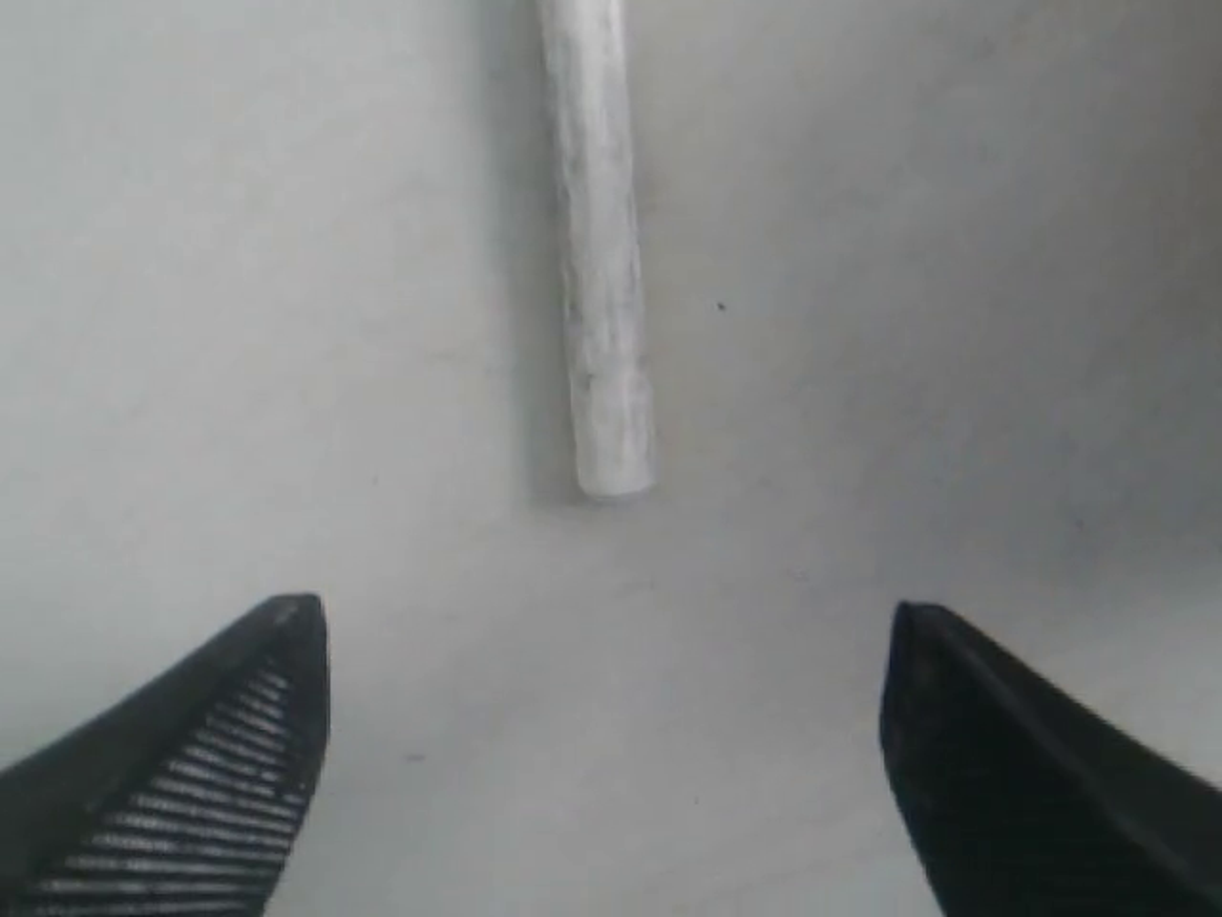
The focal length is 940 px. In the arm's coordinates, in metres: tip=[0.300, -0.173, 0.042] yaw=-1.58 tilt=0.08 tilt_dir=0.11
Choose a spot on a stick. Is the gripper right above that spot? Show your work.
Stick: pixel (625, 430)
Spot straight below the gripper: (619, 505)
Offset right in the picture ≈ 0.001 m
Offset up in the picture ≈ 0.016 m
Picture right, in the arm's axes = (cos(yaw), sin(yaw)) = (cos(-1.58), sin(-1.58)) = (-0.009, -1.000)
Picture up, in the arm's axes = (-sin(yaw), cos(yaw)) = (1.000, -0.009)
Move = offset right * picture right + offset up * picture up = 0.001 * (-0.009, -1.000) + 0.016 * (1.000, -0.009) = (0.016, -0.001) m
New position = tip + move = (0.300, -0.173) + (0.016, -0.001) = (0.316, -0.174) m
Length of the move = sqrt(0.016^2 + (-0.001)^2) = 0.016 m
Lined up (within 0.02 m)? 0.016 < 0.02, so yes
